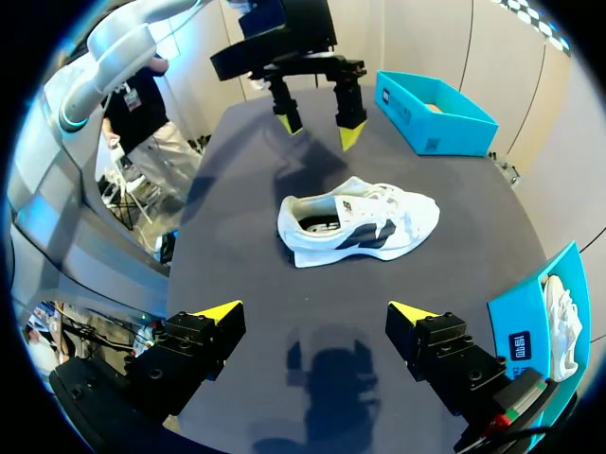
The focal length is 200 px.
(1) What distance separates the spot at (352, 78) from the shoe @ (360, 222) (meters)? Reply in plain English.
Solution: Somewhere around 0.185 m.
(2) Pick the nearer of the shoe @ (360, 222) and the spot at (213, 252). Reply in plain English.
Solution: The shoe @ (360, 222), by the look of it.
(3) Estimate the distance from the camera to the spot at (352, 78). Report lengths in meters. Reply in plain English.
Solution: Roughly 0.133 m from the viewpoint.
(4) What distance separates the spot at (322, 320) from the camera (meters)? Reply in plain English.
Solution: Maybe 0.295 m.
(5) Estimate the distance from the camera to the spot at (406, 290). Report lengths in meters. Reply in plain English.
Solution: Somewhere near 0.303 m.
